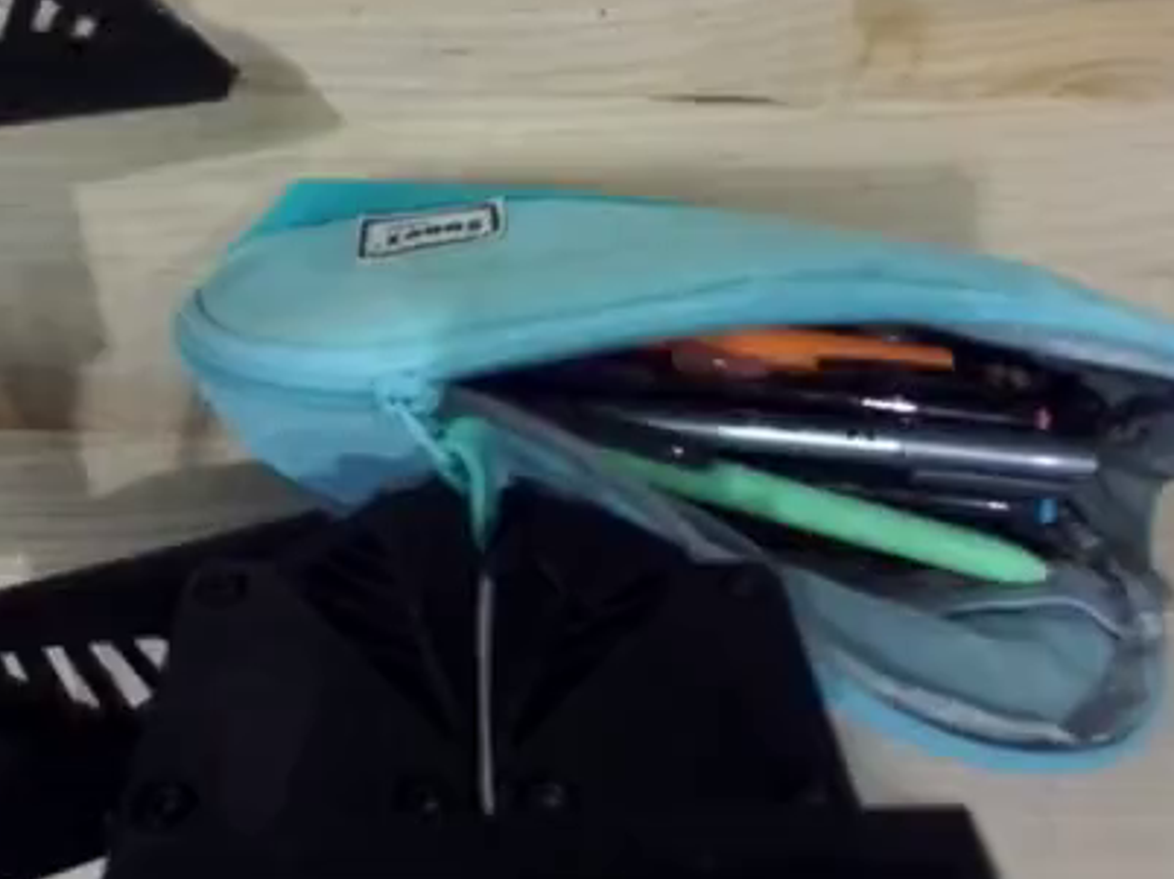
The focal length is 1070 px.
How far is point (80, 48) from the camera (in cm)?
18.1
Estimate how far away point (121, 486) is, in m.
0.29
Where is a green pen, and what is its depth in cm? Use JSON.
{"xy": [848, 518], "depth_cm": 23.7}
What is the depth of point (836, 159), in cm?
28.1
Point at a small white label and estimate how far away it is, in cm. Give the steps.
Position in the image: (392, 235)
Edges: (361, 239), (503, 221)
Size in the image = √((503 − 361)² + (239 − 221)²) = 143 px
Real size ≈ 3.0 cm
Depth = focal length × real size / size in the image = 1070 × 3.0 / 143 = 22.4 cm
